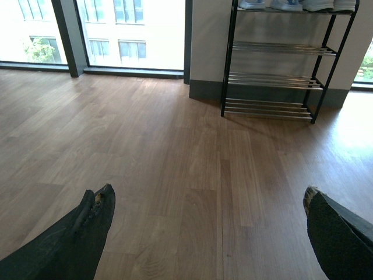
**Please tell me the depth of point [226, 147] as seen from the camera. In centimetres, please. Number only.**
100.2

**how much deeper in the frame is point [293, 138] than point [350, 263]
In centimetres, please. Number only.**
98.4

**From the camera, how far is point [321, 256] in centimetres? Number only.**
8.7

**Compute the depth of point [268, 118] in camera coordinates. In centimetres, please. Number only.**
122.9

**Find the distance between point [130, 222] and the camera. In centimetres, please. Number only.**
67.5

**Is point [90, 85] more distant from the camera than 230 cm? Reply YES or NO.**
NO.

